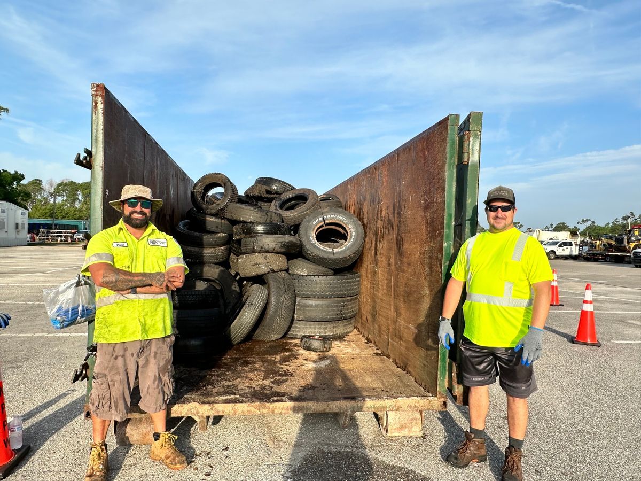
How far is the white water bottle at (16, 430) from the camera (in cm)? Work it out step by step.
Edge pixels: (15, 415), (16, 449)
True span ≈ 24.7 cm
Apparent span = √((16 - 15)² + (449 - 415)²) = 34 px
Focal length ≈ 410 px
Depth = focal length · true span / apparent span = 410 · 24.7 / 34 = 297.9 cm
